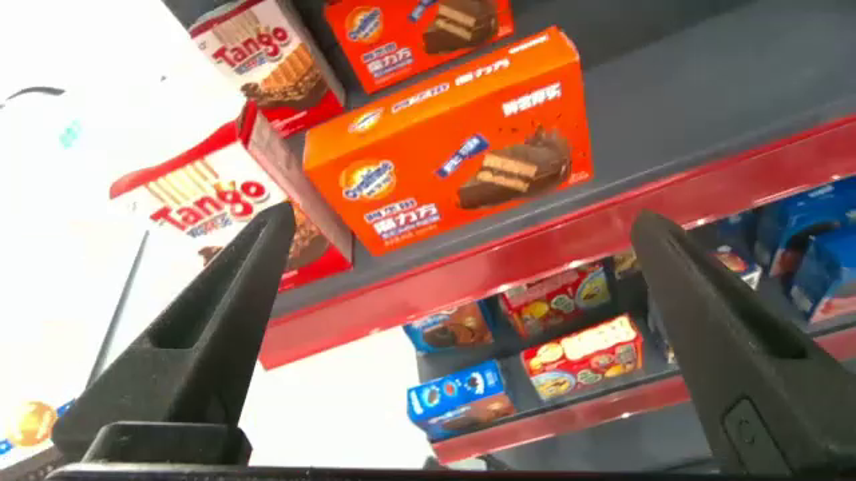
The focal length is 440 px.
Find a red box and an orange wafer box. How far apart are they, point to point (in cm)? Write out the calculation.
Red box: at (595, 354), depth ≈ 58.8 cm
Orange wafer box: at (464, 146), depth ≈ 29.3 cm
Gap across the image ≈ 29.6 cm
Depth gap = 58.8 - 29.3 = 29.5 cm
Straight-line distance = sqrt(gap across the image^2 + depth gap^2) = sqrt(29.6^2 + 29.5^2) = 41.8 cm
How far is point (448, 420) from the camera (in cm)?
64.0
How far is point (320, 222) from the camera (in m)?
0.336
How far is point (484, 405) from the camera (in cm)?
62.5
